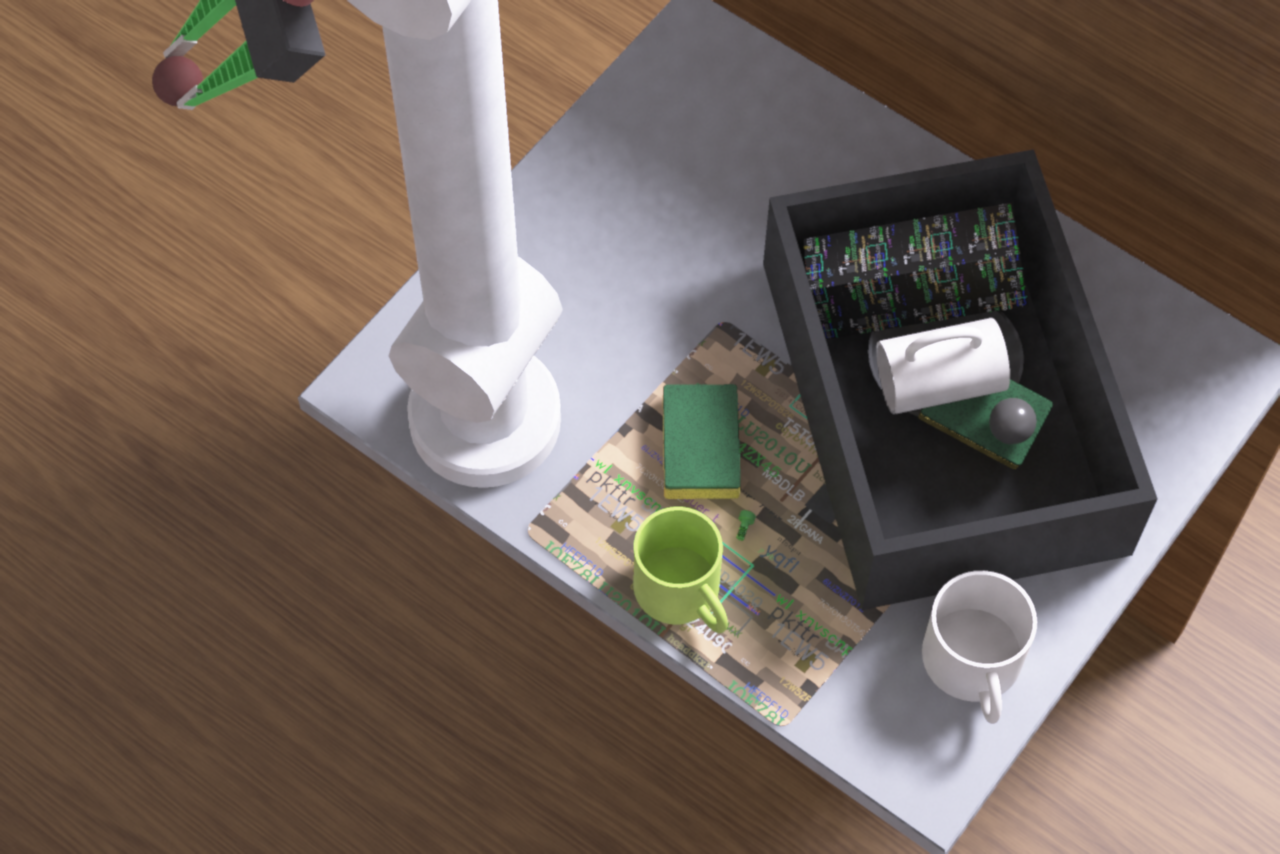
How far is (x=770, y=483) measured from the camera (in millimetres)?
2282

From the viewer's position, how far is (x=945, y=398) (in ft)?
7.202

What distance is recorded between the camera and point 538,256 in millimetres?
2400

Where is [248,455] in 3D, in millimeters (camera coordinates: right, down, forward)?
(-522, 38, 3232)

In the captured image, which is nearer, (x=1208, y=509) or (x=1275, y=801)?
(x=1208, y=509)

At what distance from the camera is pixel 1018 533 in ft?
7.033

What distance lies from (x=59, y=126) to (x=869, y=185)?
1.592 metres

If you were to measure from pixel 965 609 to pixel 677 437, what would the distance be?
1.020 ft

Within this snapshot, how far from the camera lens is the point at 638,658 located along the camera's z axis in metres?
3.101

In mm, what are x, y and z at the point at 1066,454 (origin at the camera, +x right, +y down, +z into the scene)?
(404, 26, 2295)

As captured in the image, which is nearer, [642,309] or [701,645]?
[701,645]

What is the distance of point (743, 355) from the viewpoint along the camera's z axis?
2346mm

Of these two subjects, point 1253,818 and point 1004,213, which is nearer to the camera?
point 1004,213

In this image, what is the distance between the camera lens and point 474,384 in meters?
2.103

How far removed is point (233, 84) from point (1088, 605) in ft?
2.952

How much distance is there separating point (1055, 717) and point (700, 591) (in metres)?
1.053

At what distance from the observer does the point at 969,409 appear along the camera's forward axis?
224.1cm
